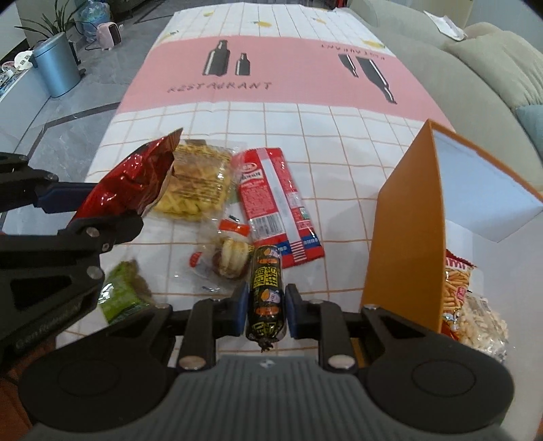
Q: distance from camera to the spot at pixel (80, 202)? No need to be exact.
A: About 125 millimetres
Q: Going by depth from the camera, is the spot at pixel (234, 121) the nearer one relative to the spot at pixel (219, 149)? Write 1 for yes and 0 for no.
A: 0
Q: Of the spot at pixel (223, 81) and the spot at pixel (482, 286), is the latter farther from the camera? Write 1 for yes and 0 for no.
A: 0
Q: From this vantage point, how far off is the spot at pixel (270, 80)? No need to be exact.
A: About 364 millimetres
